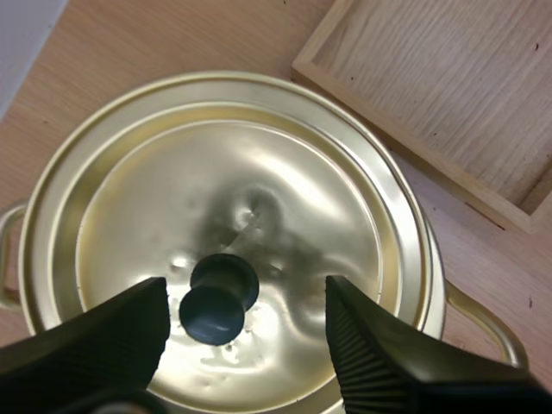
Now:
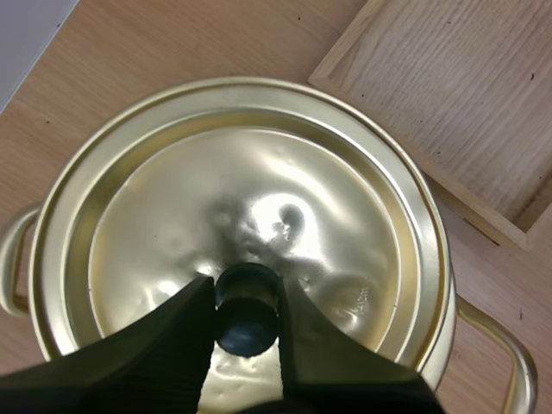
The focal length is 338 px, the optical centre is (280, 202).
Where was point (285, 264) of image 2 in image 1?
[259, 255]
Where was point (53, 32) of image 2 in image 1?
[45, 33]
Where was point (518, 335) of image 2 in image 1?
[528, 323]
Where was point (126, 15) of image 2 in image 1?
[113, 11]
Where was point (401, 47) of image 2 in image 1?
[391, 24]
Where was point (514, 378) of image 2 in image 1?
hidden
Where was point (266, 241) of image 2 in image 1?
[242, 230]
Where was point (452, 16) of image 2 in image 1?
out of view
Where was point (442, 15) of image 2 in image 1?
out of view
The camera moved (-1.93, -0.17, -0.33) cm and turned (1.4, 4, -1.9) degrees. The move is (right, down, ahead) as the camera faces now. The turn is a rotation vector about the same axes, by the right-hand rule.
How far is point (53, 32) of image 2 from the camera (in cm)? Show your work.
In image 1: (45, 33)
Lens distortion: small
With the camera's turn undone = (45, 33) rotated by (-1.4, -4, 1.9) degrees = (17, 26)
Shift in x = 17 - 53 = -36 px
Pixels from centre = 17 - 280 = -263 px
Depth = (focal length · move right - pixels from centre · move ahead) / shift = (338 · (-1.93) - (-263) · (-0.33)) / (-36) = (-652.34 - 86.79) / (-36) = -739.13 / (-36) = 20.5 cm
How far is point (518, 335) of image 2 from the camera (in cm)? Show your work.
In image 1: (528, 323)
Lens distortion: small
With the camera's turn undone = (528, 323) rotated by (-1.4, -4, 1.9) degrees = (491, 334)
Shift in x = 491 - 518 = -27 px
Pixels from centre = 491 - 280 = 211 px
Depth = (focal length · move right - pixels from centre · move ahead) / shift = (338 · (-1.93) - 211 · (-0.33)) / (-27) = (-652.34 - (-69.63)) / (-27) = -582.71 / (-27) = 21.6 cm
